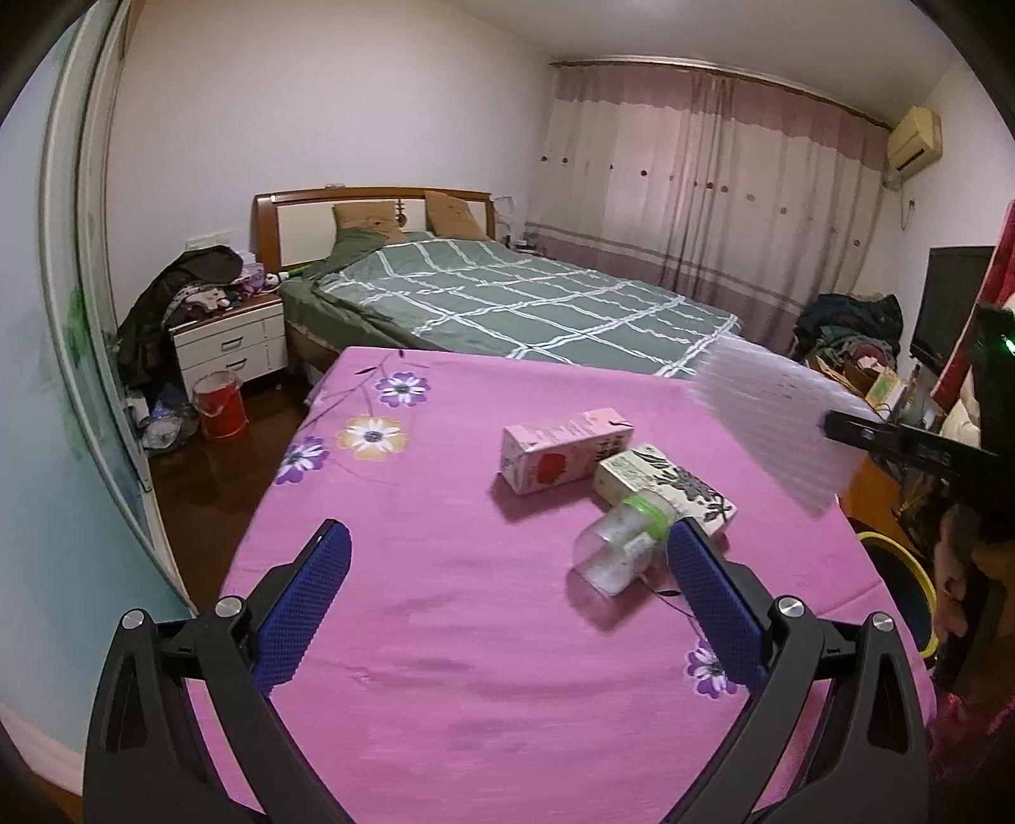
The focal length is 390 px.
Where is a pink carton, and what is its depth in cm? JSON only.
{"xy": [558, 447], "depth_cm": 31.5}
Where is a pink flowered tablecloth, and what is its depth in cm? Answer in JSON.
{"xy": [444, 634], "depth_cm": 20.8}
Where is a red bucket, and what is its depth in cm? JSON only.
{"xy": [219, 406], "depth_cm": 130.7}
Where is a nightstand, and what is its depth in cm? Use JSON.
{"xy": [228, 343], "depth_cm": 142.1}
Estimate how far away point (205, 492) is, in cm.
114.3
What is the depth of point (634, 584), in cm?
25.3
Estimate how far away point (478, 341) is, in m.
1.085
